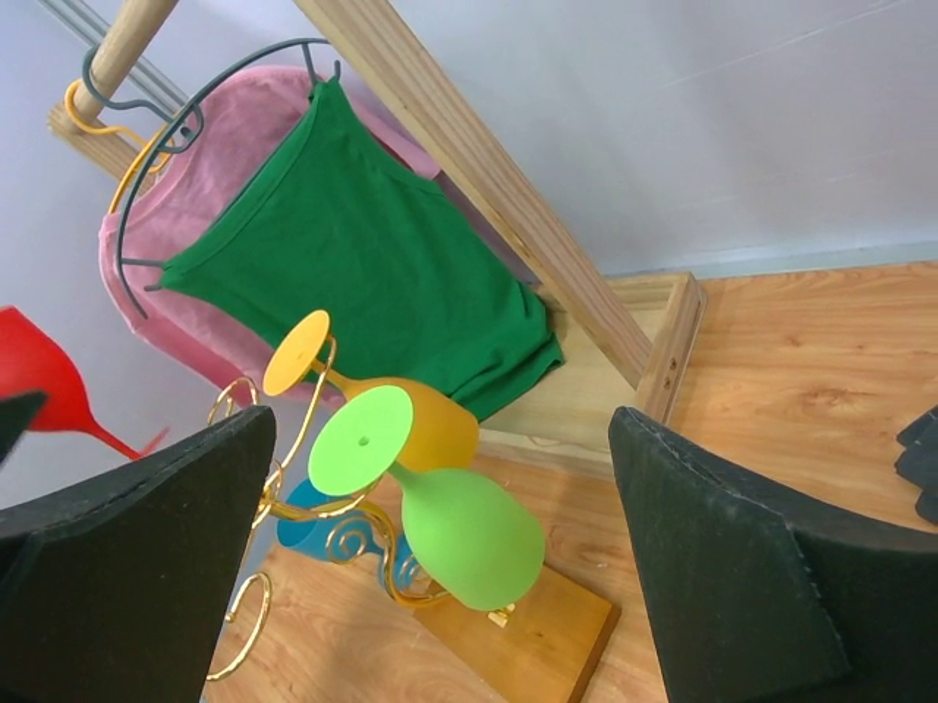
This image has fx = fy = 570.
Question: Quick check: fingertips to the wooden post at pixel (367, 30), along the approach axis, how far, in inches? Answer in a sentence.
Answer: The axial distance from the jaws to the wooden post at pixel (367, 30) is 11.9 inches.

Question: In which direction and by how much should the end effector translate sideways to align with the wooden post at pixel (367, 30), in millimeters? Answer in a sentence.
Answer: To be in line with the wooden post at pixel (367, 30), the fingertips should slide 56 millimeters left.

